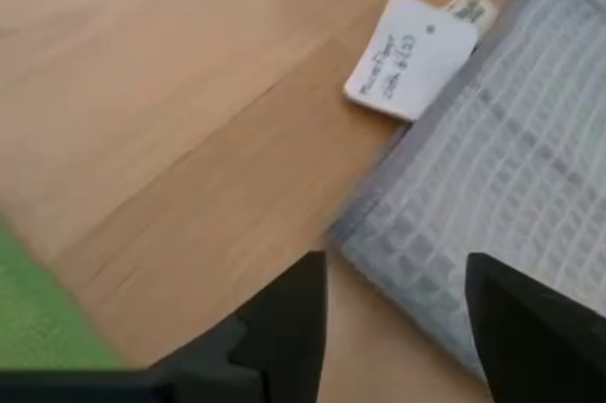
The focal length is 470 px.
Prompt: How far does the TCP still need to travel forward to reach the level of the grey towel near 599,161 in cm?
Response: 8.3 centimeters

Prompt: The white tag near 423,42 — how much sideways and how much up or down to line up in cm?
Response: right by 1.9 centimeters, up by 5.0 centimeters

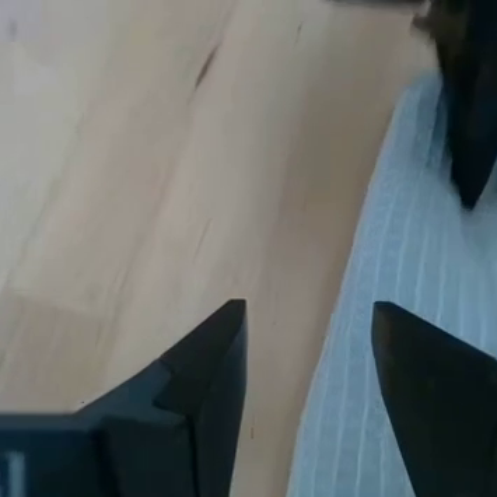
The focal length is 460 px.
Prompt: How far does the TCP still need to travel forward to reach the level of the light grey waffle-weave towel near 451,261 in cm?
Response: 8.8 centimeters

